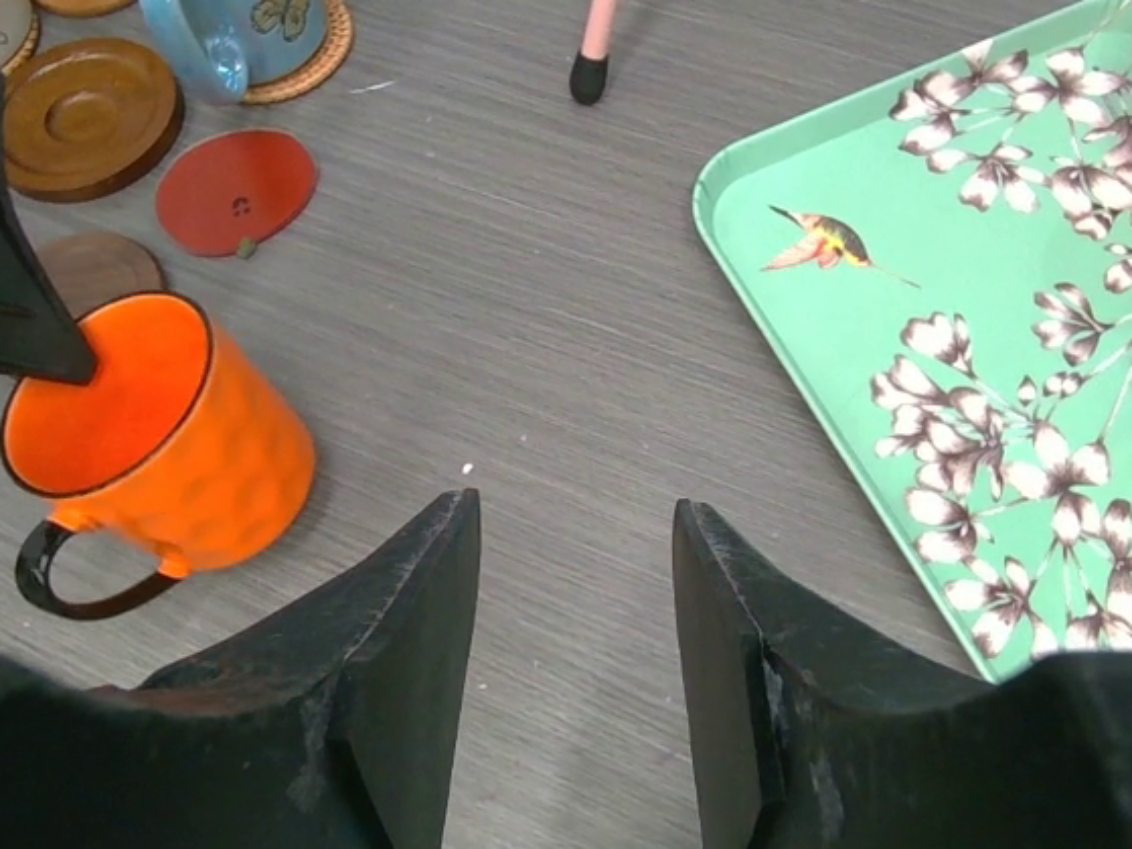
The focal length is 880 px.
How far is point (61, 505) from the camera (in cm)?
29.9
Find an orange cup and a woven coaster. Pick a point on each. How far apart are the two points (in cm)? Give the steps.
Orange cup: pixel (167, 456), depth ≈ 29.8 cm
Woven coaster: pixel (314, 71), depth ≈ 49.2 cm
Offset across the image ≈ 20.9 cm
Depth offset = 49.2 − 29.8 = 19.4 cm
Straight-line distance = √(offset across the image² + depth offset²) = √(20.9² + 19.4²) = 28.5 cm
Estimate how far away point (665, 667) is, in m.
0.363
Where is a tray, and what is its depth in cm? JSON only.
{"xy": [1013, 311], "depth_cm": 42.0}
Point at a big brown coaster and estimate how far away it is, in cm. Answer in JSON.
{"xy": [96, 94], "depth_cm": 49.0}
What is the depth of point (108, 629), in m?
0.376
